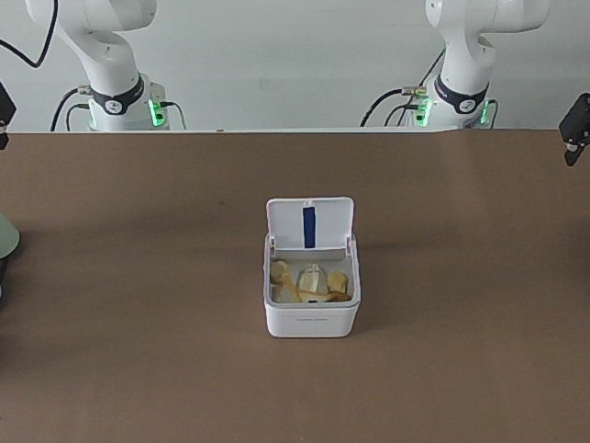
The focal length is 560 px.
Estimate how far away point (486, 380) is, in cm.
91.9
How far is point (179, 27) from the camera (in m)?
1.735
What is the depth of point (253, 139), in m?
1.233
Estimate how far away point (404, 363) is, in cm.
93.0
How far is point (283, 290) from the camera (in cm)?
97.1
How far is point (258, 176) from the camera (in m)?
1.170
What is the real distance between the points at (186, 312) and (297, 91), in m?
1.182
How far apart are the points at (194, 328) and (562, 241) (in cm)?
71.2
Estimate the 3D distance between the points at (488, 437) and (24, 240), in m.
0.878
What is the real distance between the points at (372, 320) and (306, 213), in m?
0.238
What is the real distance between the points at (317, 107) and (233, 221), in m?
1.046
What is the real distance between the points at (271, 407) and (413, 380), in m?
0.235
